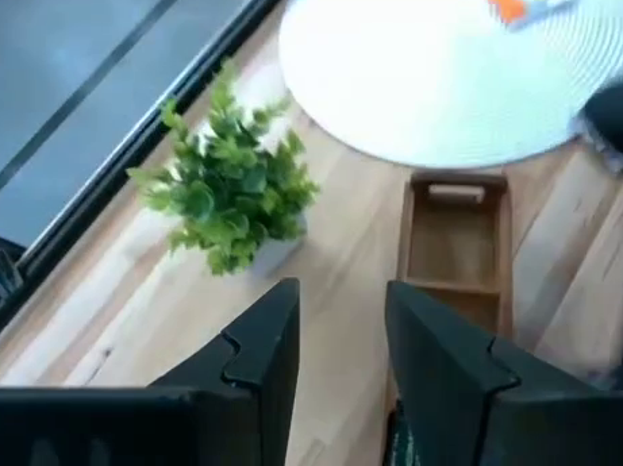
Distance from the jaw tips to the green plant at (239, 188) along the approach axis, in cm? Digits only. 17.1
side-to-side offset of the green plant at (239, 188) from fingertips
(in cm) left: 5.5
